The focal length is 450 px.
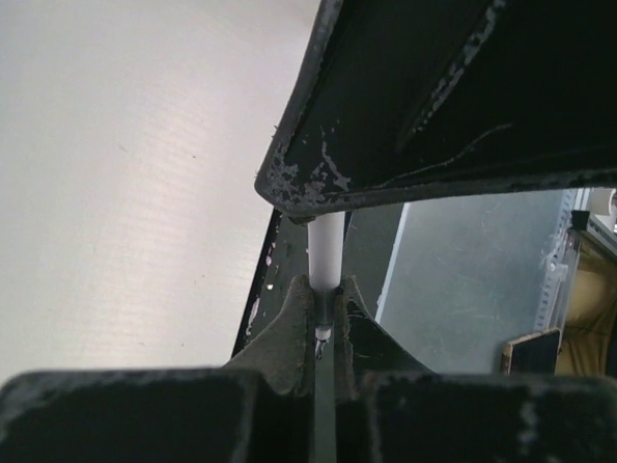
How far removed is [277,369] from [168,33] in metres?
0.22

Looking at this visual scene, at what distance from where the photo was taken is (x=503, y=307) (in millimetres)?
526

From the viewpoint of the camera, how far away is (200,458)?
0.101ft

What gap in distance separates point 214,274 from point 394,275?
171 millimetres

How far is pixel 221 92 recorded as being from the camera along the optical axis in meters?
0.26

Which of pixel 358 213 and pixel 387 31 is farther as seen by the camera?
pixel 358 213

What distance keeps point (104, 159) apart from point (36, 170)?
30mm

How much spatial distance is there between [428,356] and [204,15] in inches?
13.76

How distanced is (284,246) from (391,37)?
0.783ft

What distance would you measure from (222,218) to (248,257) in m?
0.03

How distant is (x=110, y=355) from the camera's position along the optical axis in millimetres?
240

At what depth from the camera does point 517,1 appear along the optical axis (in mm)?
59

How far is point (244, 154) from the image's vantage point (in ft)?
0.91

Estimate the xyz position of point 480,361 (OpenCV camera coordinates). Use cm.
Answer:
(19.8, 15.0, 50.2)

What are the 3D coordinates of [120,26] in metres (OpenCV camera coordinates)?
(-0.092, -0.101, 0.222)

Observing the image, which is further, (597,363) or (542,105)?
(597,363)

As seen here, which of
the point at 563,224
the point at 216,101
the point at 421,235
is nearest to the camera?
the point at 216,101

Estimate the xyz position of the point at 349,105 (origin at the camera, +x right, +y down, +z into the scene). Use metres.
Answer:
(0.008, -0.023, 0.080)

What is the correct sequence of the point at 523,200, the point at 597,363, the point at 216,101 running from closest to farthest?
1. the point at 216,101
2. the point at 523,200
3. the point at 597,363

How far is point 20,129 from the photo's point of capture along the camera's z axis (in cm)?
20.2

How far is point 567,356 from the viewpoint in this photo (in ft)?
2.79

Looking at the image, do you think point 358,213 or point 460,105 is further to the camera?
point 358,213

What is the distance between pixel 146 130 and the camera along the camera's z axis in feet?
0.78
